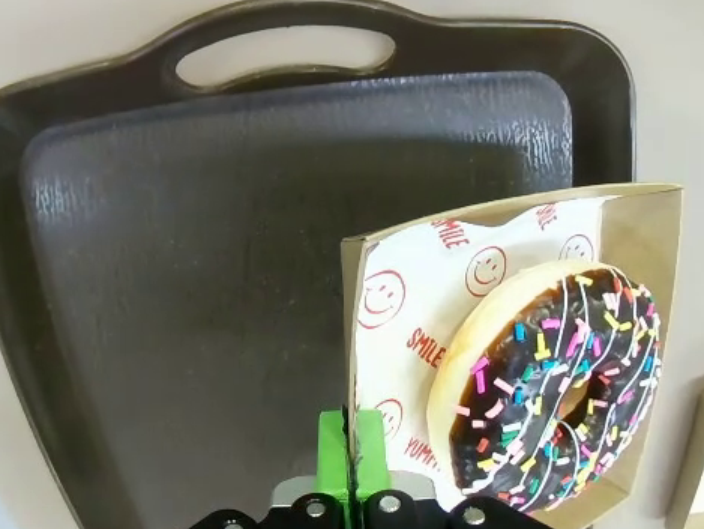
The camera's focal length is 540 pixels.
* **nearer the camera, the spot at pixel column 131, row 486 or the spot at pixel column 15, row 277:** The spot at pixel column 15, row 277
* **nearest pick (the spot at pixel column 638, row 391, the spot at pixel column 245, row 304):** The spot at pixel column 638, row 391
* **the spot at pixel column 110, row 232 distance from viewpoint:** 22.1cm
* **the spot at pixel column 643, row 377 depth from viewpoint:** 16.2cm
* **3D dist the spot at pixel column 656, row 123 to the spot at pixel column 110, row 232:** 26.4cm
